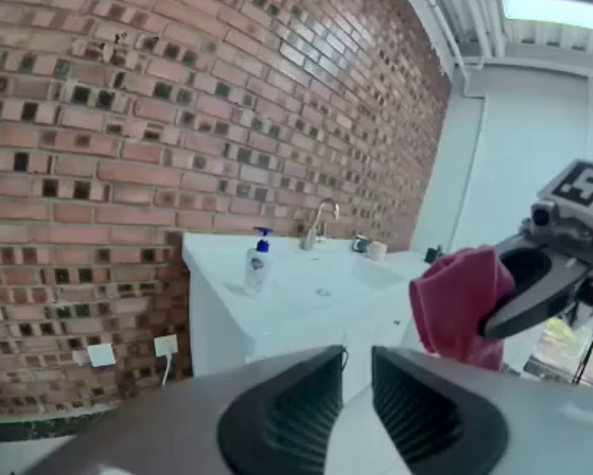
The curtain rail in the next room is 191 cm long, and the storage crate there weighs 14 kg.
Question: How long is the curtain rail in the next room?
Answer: The curtain rail is 191 cm long.

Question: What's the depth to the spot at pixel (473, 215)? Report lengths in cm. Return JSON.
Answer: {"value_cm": 139.0}

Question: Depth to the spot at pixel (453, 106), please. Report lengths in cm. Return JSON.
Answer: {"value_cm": 153.6}

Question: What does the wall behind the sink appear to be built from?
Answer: It appears to be made of bricks, or a covering that looks like brick.

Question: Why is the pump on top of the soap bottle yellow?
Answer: It isn't yellow; it's blue.

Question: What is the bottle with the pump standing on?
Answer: It is standing on a white sink counter.

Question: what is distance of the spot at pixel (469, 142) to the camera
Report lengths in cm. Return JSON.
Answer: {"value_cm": 143.3}

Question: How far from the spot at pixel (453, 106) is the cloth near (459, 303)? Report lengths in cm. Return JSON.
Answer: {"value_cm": 235.3}

